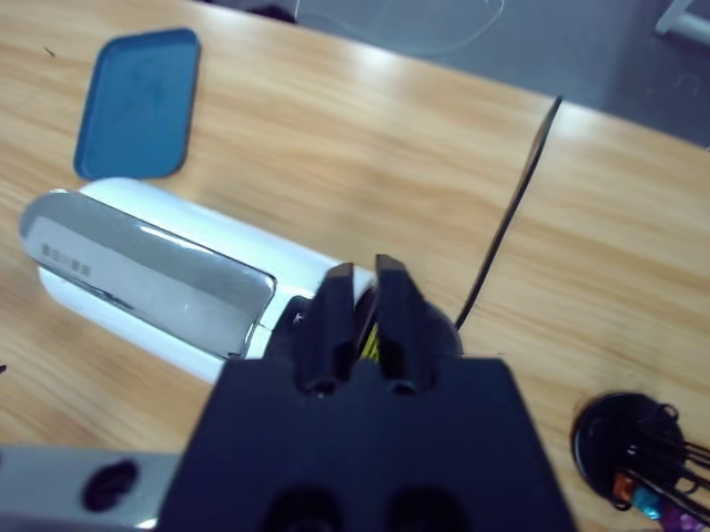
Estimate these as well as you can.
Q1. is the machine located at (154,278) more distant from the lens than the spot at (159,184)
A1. nope

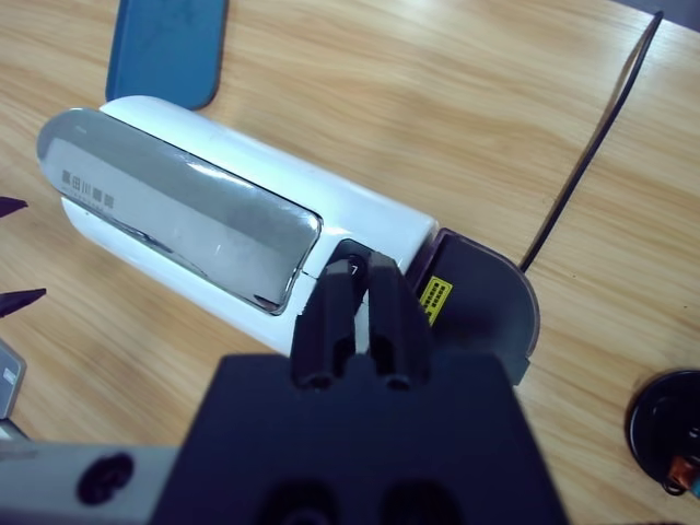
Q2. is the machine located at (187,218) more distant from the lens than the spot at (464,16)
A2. nope

